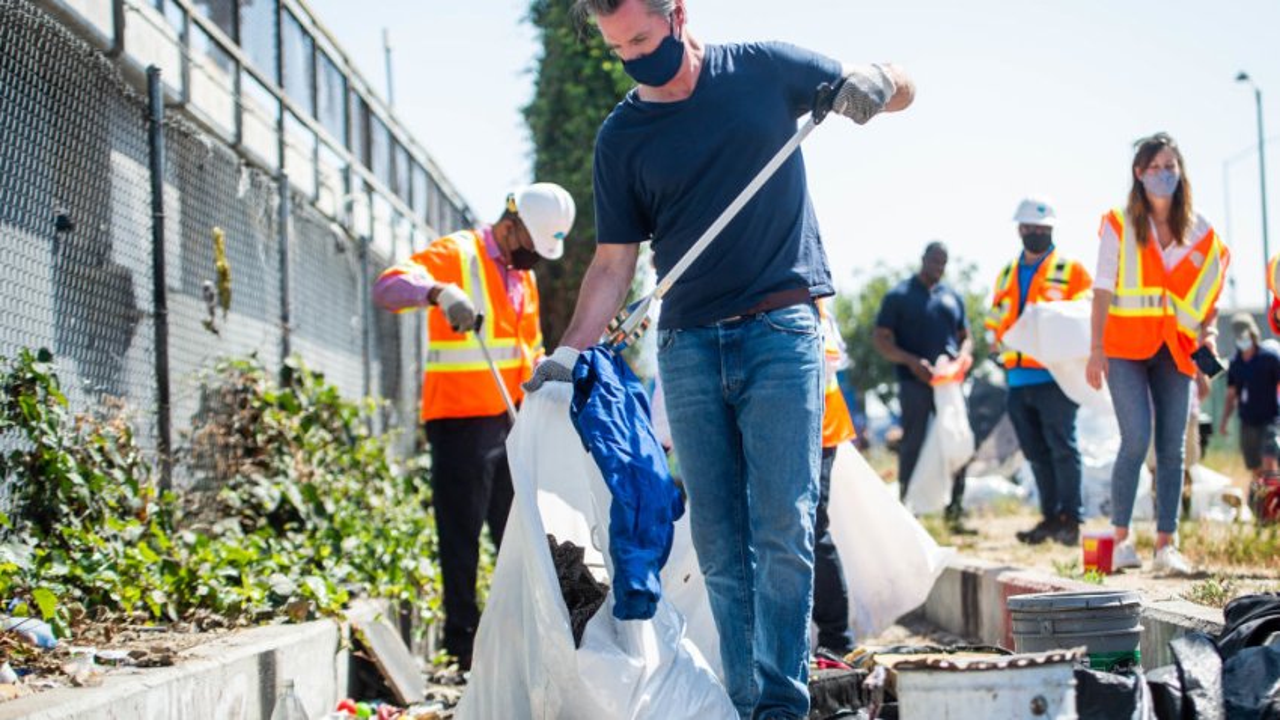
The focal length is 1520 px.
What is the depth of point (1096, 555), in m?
6.40
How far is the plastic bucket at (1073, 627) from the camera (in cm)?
390.6
